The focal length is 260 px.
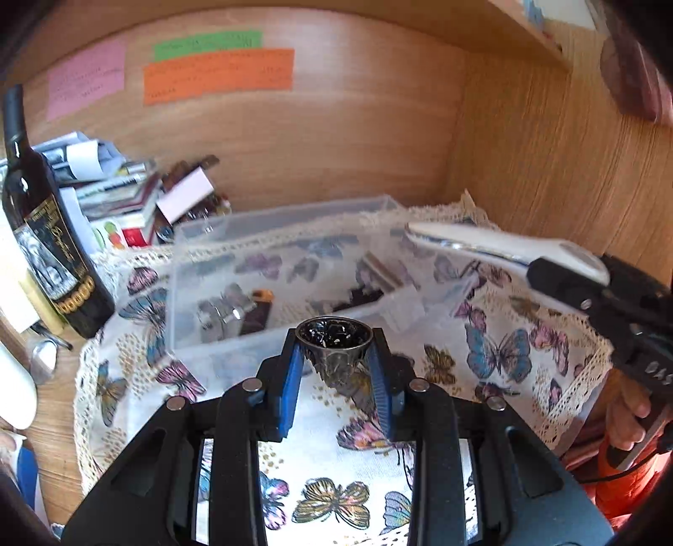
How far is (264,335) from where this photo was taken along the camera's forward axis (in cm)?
15.0

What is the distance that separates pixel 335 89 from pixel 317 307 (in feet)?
1.006

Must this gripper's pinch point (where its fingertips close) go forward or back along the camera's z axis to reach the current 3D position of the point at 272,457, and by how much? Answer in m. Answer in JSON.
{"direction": "forward", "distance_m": 0.019}

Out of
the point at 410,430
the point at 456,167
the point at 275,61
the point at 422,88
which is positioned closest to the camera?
the point at 410,430

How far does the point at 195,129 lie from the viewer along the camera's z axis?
0.274 meters

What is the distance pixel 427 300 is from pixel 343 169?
284 mm

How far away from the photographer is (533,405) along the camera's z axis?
17.4cm

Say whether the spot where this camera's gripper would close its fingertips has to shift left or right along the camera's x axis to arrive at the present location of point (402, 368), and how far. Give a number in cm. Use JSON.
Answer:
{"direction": "right", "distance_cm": 2.4}

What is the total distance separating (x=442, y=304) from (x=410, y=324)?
0.038m

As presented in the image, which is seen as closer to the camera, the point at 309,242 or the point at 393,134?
the point at 309,242

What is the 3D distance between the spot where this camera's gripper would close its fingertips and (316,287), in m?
0.159

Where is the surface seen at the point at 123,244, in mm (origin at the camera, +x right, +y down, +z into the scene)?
(-247, -31, 223)

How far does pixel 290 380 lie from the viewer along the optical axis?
0.083 m

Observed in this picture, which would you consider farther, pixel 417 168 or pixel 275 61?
pixel 417 168

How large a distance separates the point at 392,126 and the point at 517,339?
0.370 metres

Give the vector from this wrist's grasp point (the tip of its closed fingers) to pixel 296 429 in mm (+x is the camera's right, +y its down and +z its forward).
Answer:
(-31, 86, 39)

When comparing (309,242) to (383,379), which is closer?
(383,379)

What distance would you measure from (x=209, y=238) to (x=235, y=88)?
0.672 feet

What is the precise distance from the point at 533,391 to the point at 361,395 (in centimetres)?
18.1

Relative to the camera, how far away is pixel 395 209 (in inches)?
12.17

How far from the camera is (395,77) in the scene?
0.317 meters

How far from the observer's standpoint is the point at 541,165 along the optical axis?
26.7 centimetres

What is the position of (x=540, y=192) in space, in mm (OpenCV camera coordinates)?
(304, -117, 283)

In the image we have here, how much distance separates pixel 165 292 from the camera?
0.799ft

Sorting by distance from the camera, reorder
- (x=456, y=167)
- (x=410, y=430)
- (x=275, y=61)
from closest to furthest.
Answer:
(x=410, y=430) < (x=275, y=61) < (x=456, y=167)

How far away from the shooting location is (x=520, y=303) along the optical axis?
28.7 centimetres

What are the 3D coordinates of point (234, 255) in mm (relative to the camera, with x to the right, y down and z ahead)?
(-130, -21, 312)
